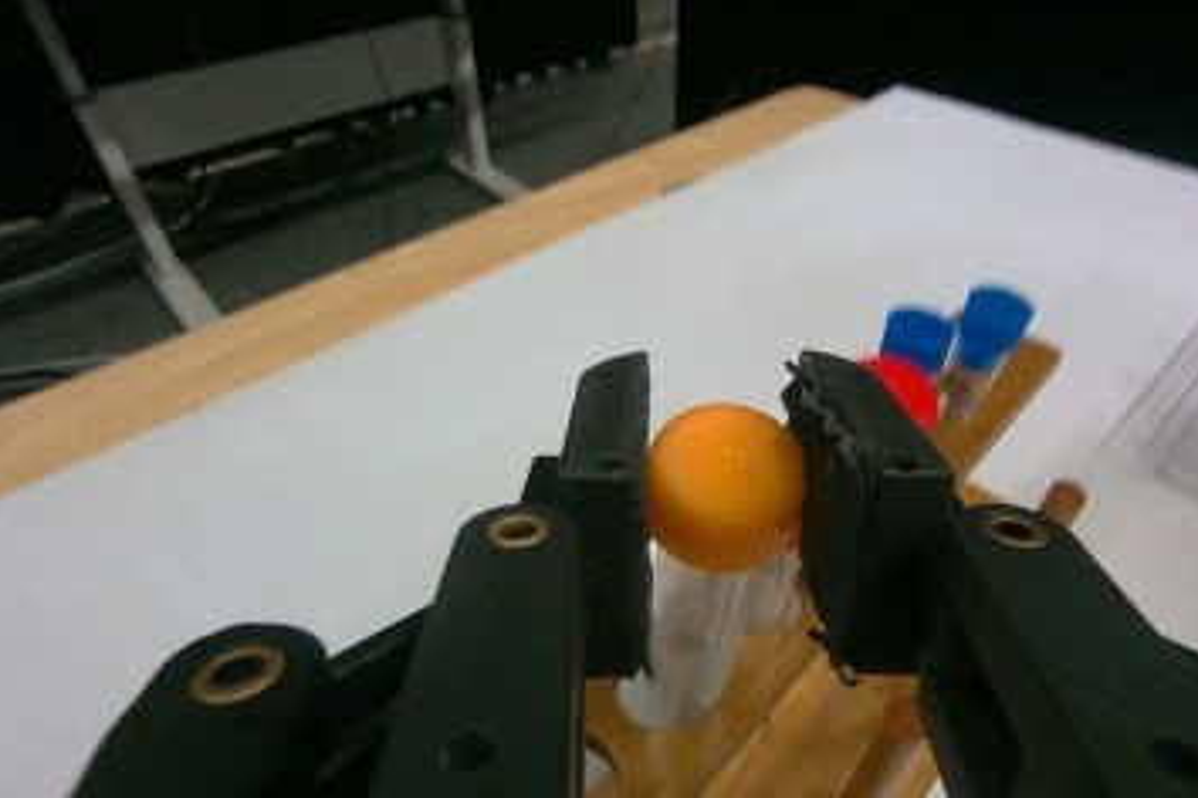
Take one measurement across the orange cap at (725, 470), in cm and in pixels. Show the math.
Physical size ≈ 2.1 cm
Edges: (725, 404), (725, 573)
Apparent size = 573 − 404 = 169 px
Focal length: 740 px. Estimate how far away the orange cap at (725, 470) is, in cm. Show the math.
Distance = focal length × physical size / apparent size = 740 × 2.1 / 169 = 9.2 cm
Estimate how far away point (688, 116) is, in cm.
163.8
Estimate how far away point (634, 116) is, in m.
2.246
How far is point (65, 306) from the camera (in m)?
1.504
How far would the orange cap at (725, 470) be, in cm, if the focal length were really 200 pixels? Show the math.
Distance = focal length × physical size / apparent size = 200 × 2.1 / 169 = 2.5 cm
